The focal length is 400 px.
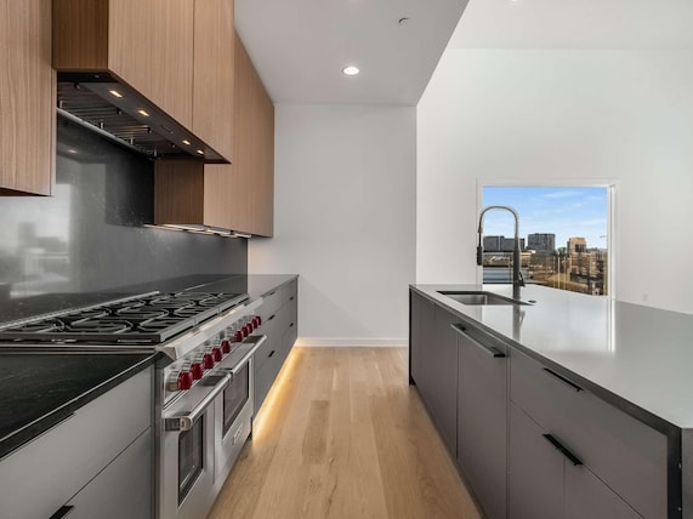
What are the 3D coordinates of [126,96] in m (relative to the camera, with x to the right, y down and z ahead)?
(-0.72, -0.53, 1.33)

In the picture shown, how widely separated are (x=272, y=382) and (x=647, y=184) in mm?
6114

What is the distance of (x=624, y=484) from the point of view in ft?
2.53

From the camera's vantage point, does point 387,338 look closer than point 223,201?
No

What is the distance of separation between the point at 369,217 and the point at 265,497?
3.24 meters

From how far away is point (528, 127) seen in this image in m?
5.78

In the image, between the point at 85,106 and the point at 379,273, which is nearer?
the point at 85,106

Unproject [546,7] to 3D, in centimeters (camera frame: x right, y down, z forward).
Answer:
(227, -285, 456)

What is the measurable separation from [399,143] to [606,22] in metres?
3.04

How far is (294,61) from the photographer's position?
3498mm

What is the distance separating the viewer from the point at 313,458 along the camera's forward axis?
2152 mm

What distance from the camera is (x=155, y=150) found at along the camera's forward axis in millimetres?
2143

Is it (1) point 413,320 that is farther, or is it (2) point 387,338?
(2) point 387,338

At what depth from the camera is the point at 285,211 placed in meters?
4.61

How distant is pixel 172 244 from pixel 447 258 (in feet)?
13.3

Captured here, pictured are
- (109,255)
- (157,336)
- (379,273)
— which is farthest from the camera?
(379,273)

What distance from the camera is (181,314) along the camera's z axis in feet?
5.31

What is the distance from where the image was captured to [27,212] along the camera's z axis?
4.67 ft

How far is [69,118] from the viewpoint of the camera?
1594 millimetres

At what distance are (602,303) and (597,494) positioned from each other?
1403mm

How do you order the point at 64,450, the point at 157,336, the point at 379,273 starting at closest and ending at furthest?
the point at 64,450 < the point at 157,336 < the point at 379,273

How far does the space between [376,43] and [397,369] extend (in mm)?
2790

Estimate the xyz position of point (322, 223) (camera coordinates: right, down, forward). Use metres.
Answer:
(-0.28, -0.41, 4.62)
